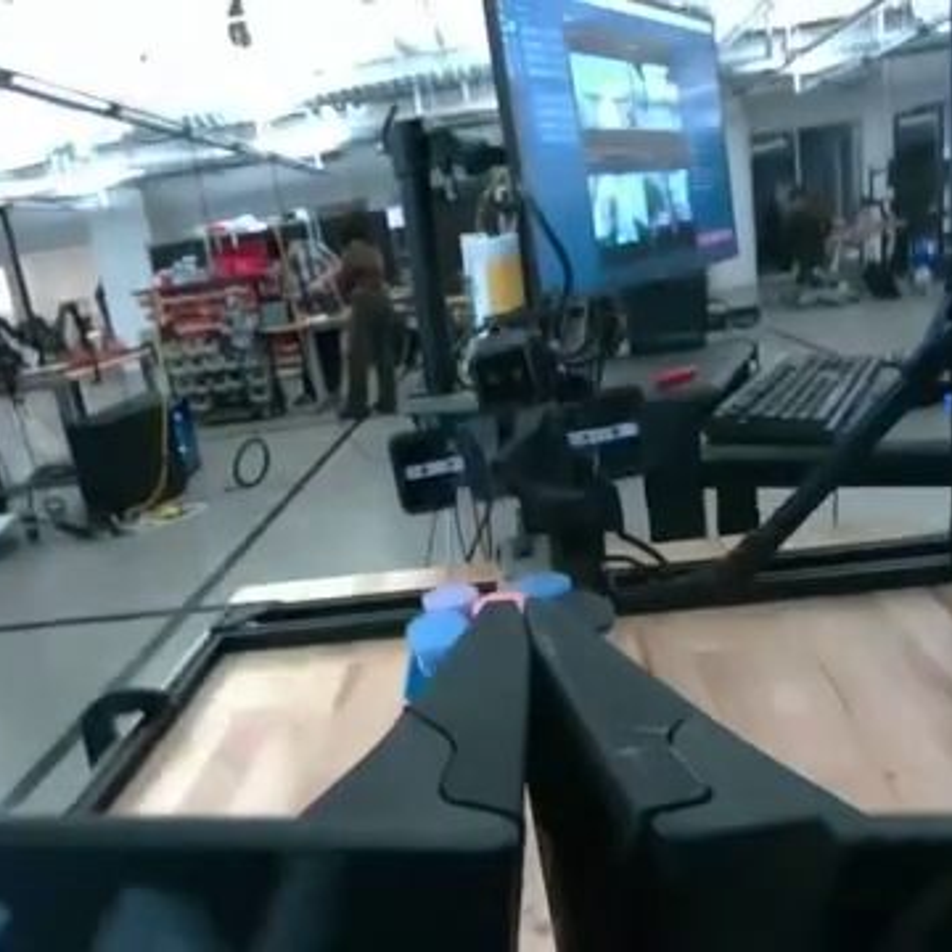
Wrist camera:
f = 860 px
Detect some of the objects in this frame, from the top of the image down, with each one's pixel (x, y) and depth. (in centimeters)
- computer monitor: [612, 109]; 120.6 cm
- black keyboard: [802, 397]; 112.7 cm
- black box: [136, 453]; 442.9 cm

